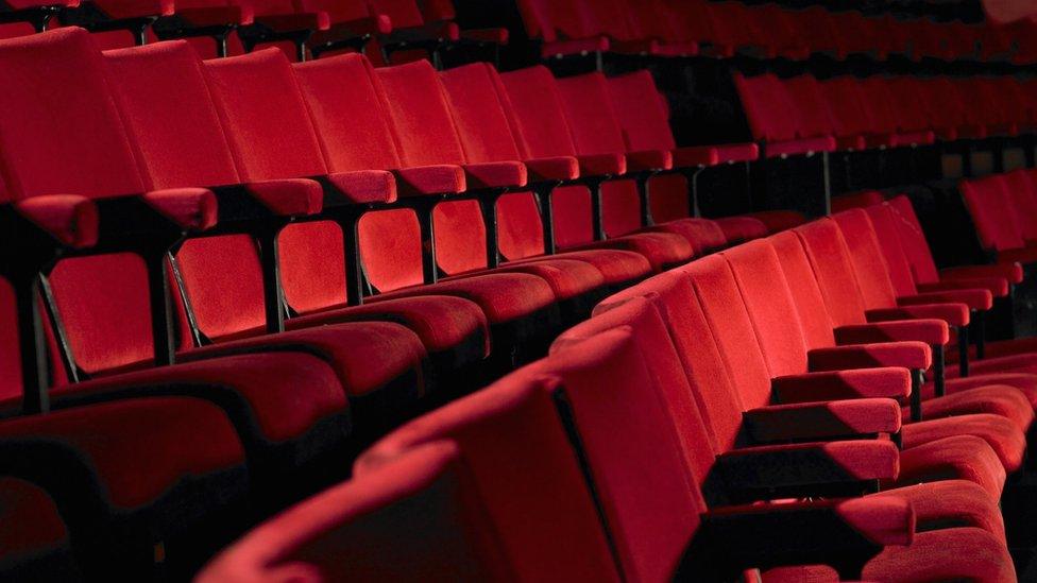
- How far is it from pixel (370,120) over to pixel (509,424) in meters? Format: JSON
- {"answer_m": 2.57}
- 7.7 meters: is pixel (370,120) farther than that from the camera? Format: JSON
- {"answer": false}
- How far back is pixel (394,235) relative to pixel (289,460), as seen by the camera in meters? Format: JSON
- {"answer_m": 1.84}
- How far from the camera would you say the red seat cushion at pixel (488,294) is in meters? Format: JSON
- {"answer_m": 3.97}
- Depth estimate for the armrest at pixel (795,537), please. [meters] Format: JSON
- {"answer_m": 2.98}
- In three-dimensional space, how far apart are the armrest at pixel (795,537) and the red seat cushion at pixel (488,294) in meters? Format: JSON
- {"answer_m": 1.16}
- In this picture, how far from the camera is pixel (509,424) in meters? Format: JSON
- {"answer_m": 2.29}
